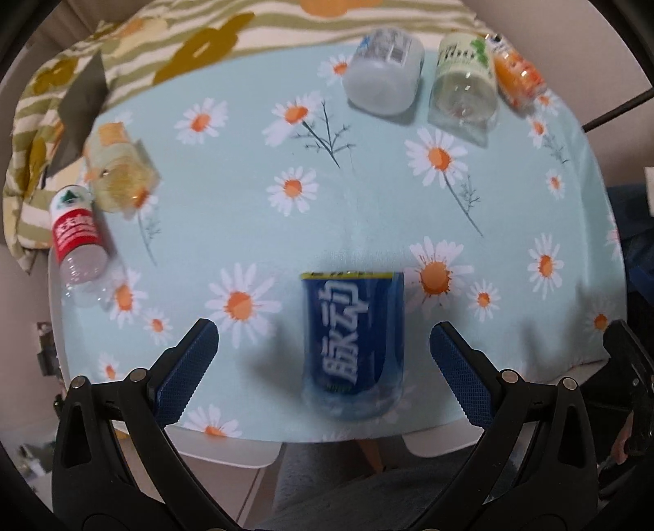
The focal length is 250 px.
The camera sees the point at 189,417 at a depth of 17.2 centimeters.
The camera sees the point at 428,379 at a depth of 17.4 centimeters.
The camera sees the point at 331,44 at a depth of 21.7 centimeters.
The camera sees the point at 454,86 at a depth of 15.7 centimeters.
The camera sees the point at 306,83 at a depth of 20.8 centimeters.
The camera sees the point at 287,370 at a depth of 17.9 centimeters.
